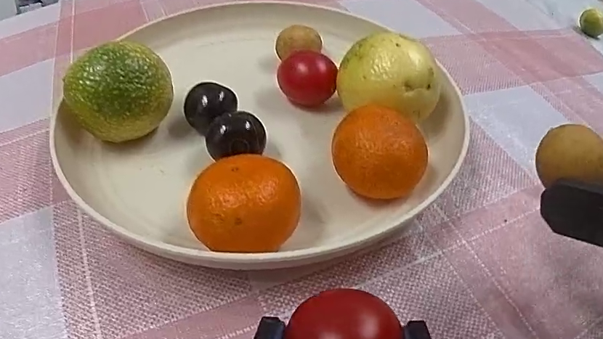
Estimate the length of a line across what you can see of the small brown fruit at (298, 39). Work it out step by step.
Physical size ~ 2.6 cm
Edges: (274, 45), (320, 34)
Size in the image = sqrt((320 - 274)**2 + (45 - 34)**2) = 47 px
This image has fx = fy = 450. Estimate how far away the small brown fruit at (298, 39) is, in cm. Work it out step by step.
Distance = focal length * physical size / size in the image = 450 * 2.6 / 47 = 24.9 cm
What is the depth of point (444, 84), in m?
0.216
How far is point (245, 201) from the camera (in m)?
0.140
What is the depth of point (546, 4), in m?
0.671
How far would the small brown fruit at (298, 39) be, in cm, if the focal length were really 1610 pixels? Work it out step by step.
Distance = focal length * physical size / size in the image = 1610 * 2.6 / 47 = 89.1 cm
